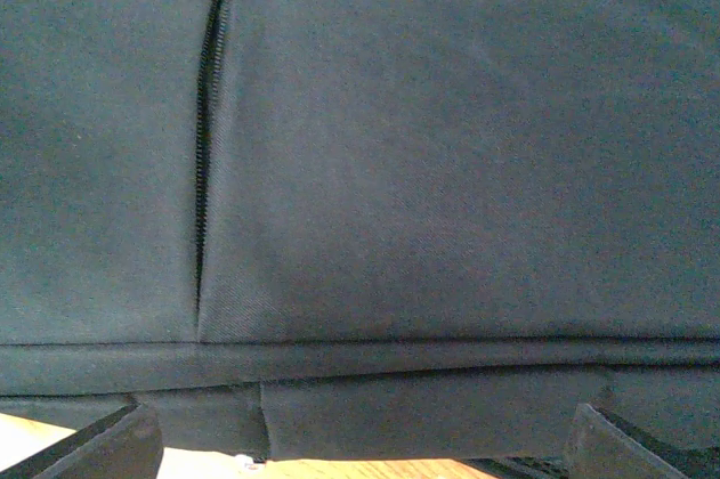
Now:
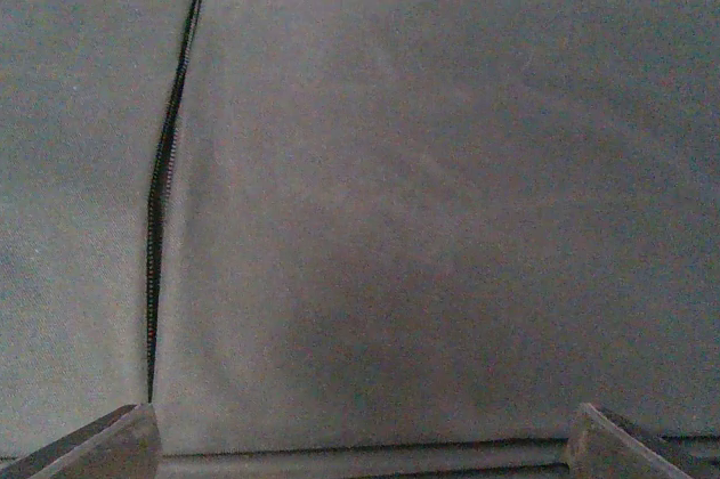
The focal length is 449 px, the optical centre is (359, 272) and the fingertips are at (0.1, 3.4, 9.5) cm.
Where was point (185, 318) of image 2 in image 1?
[236, 198]
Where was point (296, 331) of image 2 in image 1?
[347, 214]
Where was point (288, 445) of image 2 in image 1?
[337, 334]
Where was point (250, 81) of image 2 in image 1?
out of view
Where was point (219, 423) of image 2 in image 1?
[269, 310]
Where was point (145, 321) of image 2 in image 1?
[194, 201]
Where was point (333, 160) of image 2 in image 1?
[384, 48]
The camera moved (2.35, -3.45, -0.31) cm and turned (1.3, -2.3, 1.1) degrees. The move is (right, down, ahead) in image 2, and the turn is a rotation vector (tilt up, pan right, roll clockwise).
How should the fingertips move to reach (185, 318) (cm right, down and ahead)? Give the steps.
Same point in image 1: (236, 198)
Lens distortion: small
With the camera's turn undone = (236, 198) rotated by (-1.3, 2.3, -1.1) degrees = (254, 211)
Shift in y = 211 - 318 = -107 px
Pixels from centre = 211 - 272 = -61 px
Depth = (focal length · move down - pixels from centre · move ahead) / shift = (449 · (-3.45) - (-61) · (-0.31)) / (-107) = (-1549.05 - 18.91) / (-107) = -1567.96 / (-107) = 14.7 cm
Right of the camera = (x - centre x) · depth / focal length = (185 - 359) · 14.7 / 449 = -5.7 cm
Down from the camera = (y - centre y) · depth / focal length = (318 - 272) · 14.7 / 449 = 1.5 cm
From the fingertips = (right, down, depth) - fingertips = (-5.7, 1.5, 14.7) - (0.1, 3.4, 9.5) = (-5.8, -1.9, 5.2) cm
Is that point where the fingertips would close? no
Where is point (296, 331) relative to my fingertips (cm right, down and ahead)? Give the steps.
Same point in image 1: (347, 214)
Lens distortion: small
With the camera's turn undone = (347, 214) rotated by (-1.3, 2.3, -1.1) degrees = (364, 224)
Shift in y = 224 - 331 = -107 px
Pixels from centre = 224 - 272 = -48 px
Depth = (focal length · move down - pixels from centre · move ahead) / shift = (449 · (-3.45) - (-48) · (-0.31)) / (-107) = (-1549.05 - 14.88) / (-107) = -1563.93 / (-107) = 14.6 cm
Right of the camera = (x - centre x) · depth / focal length = (296 - 359) · 14.6 / 449 = -2.0 cm
Down from the camera = (y - centre y) · depth / focal length = (331 - 272) · 14.6 / 449 = 1.9 cm
From the fingertips = (right, down, depth) - fingertips = (-2.0, 1.9, 14.6) - (0.1, 3.4, 9.5) = (-2.1, -1.5, 5.1) cm
Is that point where the fingertips would close? no
